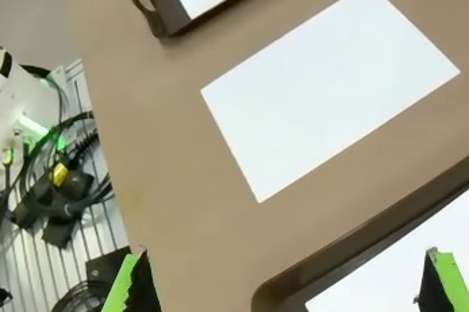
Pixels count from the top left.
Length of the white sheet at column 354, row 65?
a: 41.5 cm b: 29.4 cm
b
